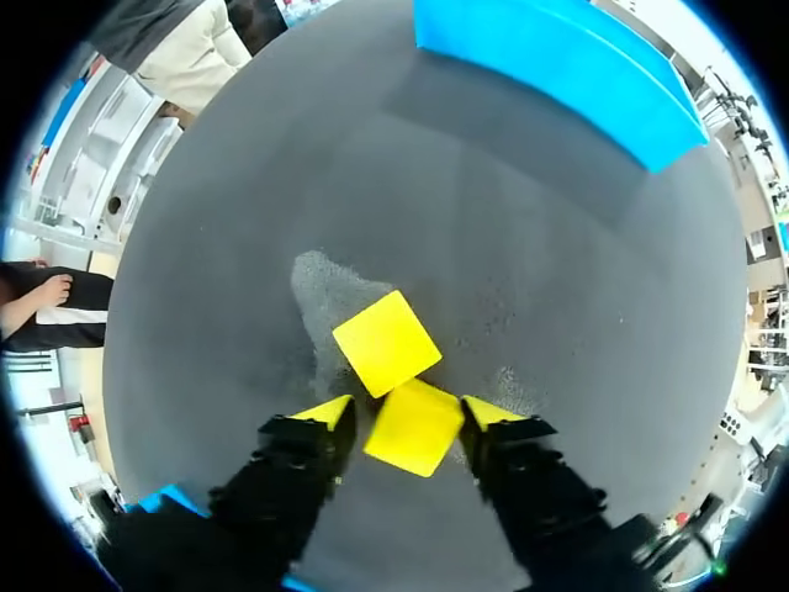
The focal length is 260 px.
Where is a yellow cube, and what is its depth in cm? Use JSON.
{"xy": [385, 342], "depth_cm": 9.3}
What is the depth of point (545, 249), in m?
0.12
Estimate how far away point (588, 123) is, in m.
0.13
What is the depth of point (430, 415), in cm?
9.2
